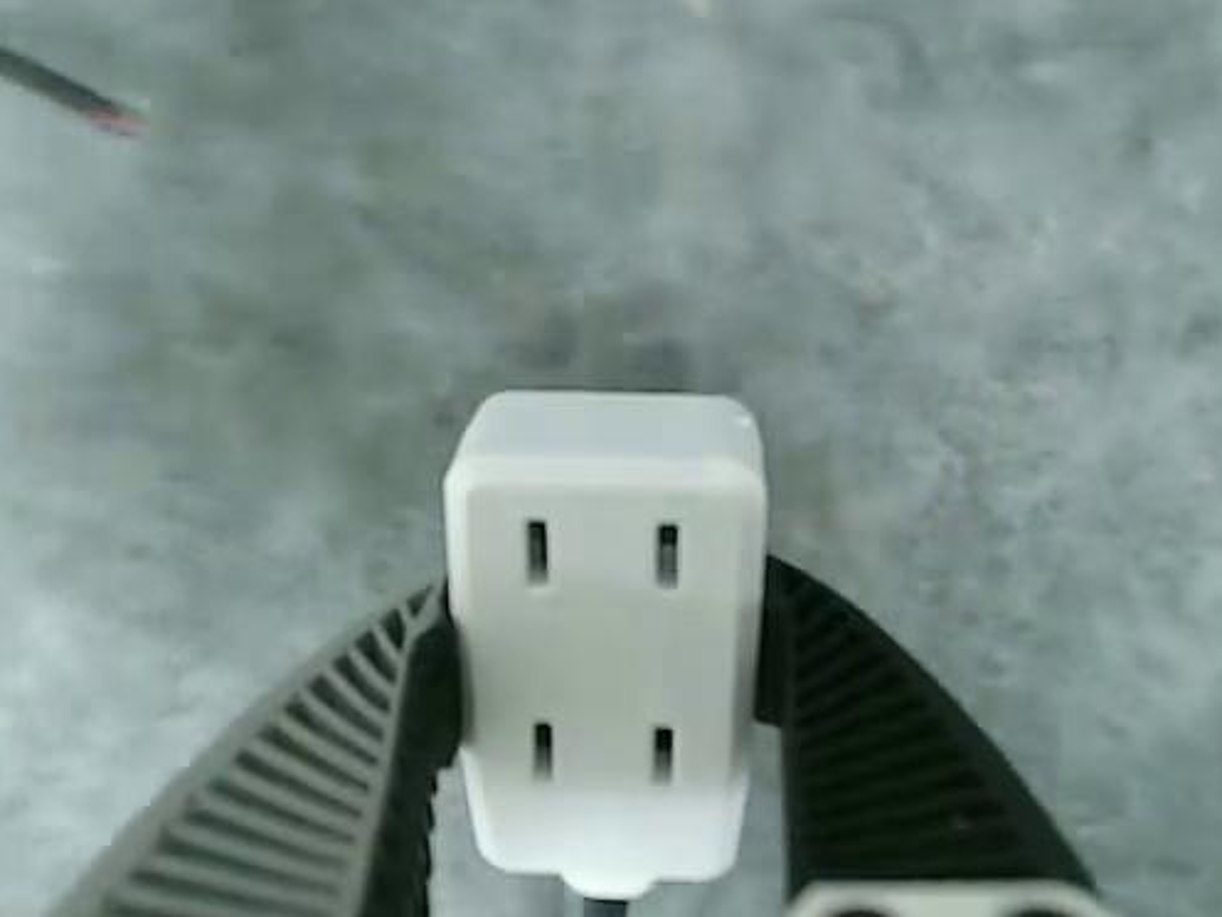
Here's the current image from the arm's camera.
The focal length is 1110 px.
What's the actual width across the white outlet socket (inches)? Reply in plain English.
My estimate is 1.2 in.
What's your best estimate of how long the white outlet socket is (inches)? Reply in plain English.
Approximately 2.2 in.
